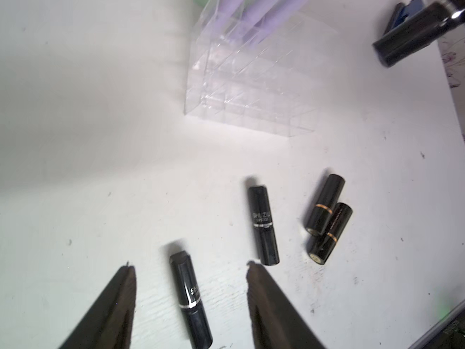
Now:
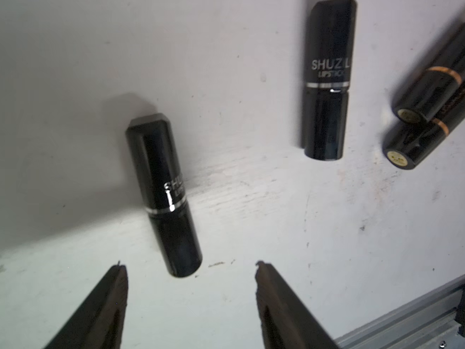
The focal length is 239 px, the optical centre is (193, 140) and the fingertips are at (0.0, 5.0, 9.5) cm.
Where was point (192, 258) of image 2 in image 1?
[207, 337]
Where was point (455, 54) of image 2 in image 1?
[325, 197]
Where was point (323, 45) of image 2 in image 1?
[255, 207]
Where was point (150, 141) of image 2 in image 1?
[182, 267]
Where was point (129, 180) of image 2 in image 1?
[170, 290]
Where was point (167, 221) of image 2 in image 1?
[192, 312]
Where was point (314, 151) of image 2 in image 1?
[264, 261]
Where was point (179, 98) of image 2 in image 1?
[192, 240]
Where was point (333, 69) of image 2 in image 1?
[262, 217]
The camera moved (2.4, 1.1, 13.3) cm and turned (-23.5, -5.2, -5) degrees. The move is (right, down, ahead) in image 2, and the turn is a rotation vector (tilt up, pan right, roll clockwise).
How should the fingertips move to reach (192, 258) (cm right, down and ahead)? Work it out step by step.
Same point in image 1: (207, 337)
Lens distortion: small, but non-square pixels can throw off triangulation
Depth by eye: about 11.9 cm
Right of the camera: about 0.0 cm
Down from the camera: about 5.5 cm
Offset = (right, down, depth) - fingertips = (0.0, 5.5, 11.9) - (0.0, 5.0, 9.5) = (0.0, 0.5, 2.4) cm
Is that point where the fingertips would close? no
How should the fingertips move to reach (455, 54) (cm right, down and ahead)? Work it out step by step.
Same point in image 1: (325, 197)
Lens distortion: small
Without the rotation = (325, 197) rotated by (23.5, 5.2, 5) degrees = (350, 111)
Shift in x = 350 - 455 = -105 px
Pixels from centre = 350 - 193 = 157 px
Depth = (focal length * move right - pixels from centre * move ahead) / shift = (239 * 2.4 - 157 * 13.3) / (-105) = (573.6 - 2088.1) / (-105) = -1514.5 / (-105) = 14.4 cm
Right of the camera: about 15.9 cm
Down from the camera: about -4.9 cm
Offset = (right, down, depth) - fingertips = (15.9, -4.9, 14.4) - (0.0, 5.0, 9.5) = (15.9, -9.9, 4.9) cm
Is that point where the fingertips would close? no
